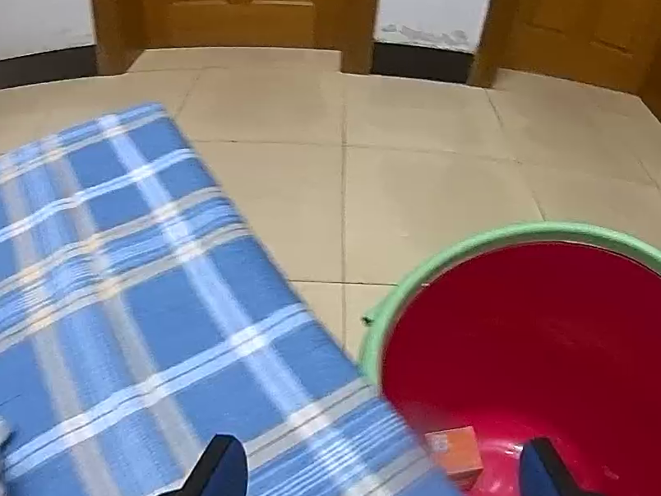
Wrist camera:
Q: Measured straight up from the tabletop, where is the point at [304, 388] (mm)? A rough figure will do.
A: It's 0 mm up.
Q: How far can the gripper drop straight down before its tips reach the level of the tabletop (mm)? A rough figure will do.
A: The tips are 58 mm up.
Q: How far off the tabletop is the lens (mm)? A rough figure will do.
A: The camera is at 181 mm.
